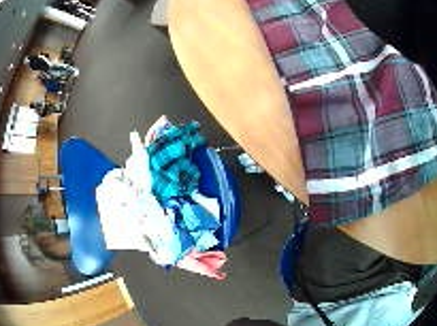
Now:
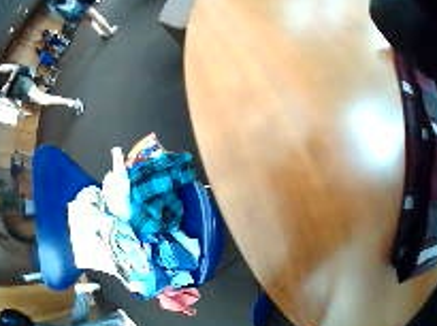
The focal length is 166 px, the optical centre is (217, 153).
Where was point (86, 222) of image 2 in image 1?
[113, 198]
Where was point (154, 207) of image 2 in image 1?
[172, 172]
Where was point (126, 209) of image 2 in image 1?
[148, 180]
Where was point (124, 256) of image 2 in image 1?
[150, 225]
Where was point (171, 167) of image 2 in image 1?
[182, 134]
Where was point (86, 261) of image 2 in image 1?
[115, 238]
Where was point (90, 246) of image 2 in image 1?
[118, 219]
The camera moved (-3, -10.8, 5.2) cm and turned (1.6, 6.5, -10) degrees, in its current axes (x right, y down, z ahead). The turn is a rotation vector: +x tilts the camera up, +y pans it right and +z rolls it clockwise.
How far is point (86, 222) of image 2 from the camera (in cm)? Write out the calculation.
Match in image 1: (113, 198)
Lens distortion: too large to triangulate
Estimated depth: about 38.4 cm
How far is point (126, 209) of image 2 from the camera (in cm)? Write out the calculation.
Match in image 1: (148, 180)
Lens distortion: too large to triangulate
Estimated depth: about 41.8 cm
